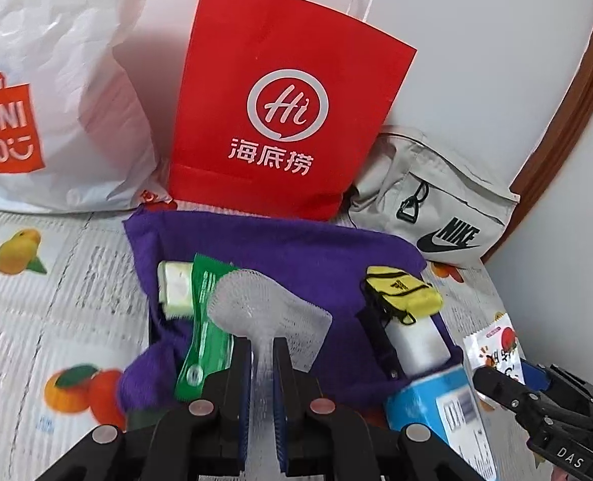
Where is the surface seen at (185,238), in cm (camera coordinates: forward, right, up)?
(30.5, -11.3, 0.3)

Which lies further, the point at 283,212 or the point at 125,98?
the point at 283,212

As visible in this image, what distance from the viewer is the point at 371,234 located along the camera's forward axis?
0.418 m

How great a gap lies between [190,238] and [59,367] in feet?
0.601

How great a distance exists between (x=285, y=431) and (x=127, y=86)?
315mm

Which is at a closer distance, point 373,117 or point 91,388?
point 91,388

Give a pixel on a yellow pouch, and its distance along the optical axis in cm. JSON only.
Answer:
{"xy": [405, 294], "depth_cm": 32.0}

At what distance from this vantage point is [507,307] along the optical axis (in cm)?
63.0

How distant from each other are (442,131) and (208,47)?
0.429m

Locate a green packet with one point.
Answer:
(203, 327)

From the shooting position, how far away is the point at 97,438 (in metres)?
0.052

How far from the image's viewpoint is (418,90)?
43.9 cm

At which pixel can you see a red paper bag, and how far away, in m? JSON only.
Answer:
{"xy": [289, 105], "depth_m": 0.306}

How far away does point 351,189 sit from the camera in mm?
447

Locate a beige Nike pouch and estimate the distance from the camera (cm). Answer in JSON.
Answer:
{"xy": [440, 211], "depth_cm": 42.5}

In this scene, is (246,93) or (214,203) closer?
(246,93)

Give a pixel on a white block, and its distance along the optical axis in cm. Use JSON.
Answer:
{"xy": [417, 347], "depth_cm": 29.7}

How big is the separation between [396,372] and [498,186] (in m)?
0.392

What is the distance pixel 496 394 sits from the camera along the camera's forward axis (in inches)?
6.17

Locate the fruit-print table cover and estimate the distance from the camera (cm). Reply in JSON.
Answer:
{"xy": [11, 322], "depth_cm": 18.4}

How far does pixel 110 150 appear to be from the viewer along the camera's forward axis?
0.253 m

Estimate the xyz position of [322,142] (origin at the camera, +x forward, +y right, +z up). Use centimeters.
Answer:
(34.2, 3.1, 11.2)

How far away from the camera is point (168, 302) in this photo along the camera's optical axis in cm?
23.5
